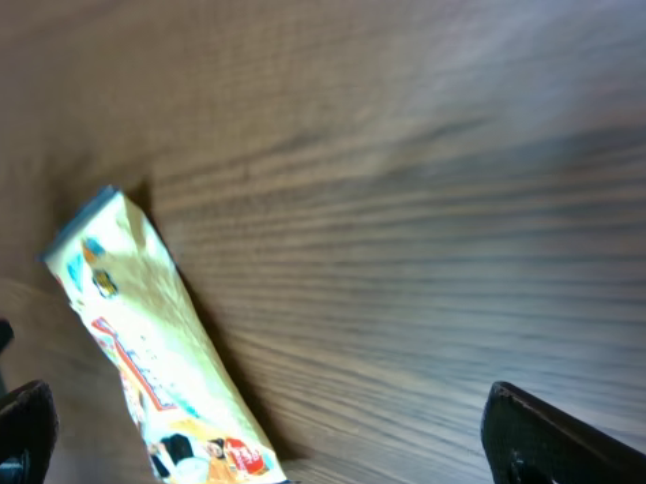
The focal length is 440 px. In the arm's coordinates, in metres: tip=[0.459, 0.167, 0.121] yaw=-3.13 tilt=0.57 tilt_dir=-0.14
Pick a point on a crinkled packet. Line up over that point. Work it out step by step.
Crinkled packet: at (109, 261)
Where the gripper would land: (425, 239)
Gap right in the picture ~ -0.183 m
Gap up in the picture ~ -0.041 m
Picture right, in the arm's axes = (cos(yaw), sin(yaw)) = (cos(-3.13), sin(-3.13)) = (-1.000, -0.012)
Picture up, in the arm's axes = (-sin(yaw), cos(yaw)) = (0.012, -1.000)
Move = gap right * picture right + gap up * picture up = -0.183 * (-1.000, -0.012) + (-0.041) * (0.012, -1.000) = (0.183, 0.043) m
New position = tip + move = (0.459, 0.167) + (0.183, 0.043) = (0.642, 0.210) m
Length of the move = sqrt(0.183**2 + 0.043**2) = 0.188 m
Already lined up (within 0.02 m)? 0.188 >= 0.02, so no
